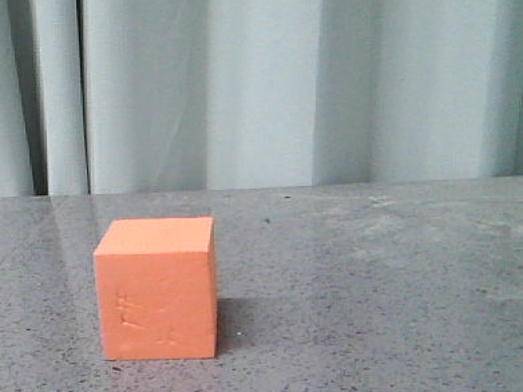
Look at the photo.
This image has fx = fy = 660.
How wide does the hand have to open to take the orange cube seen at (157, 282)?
6.1cm
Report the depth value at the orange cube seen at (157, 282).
Its depth is about 33.6cm.
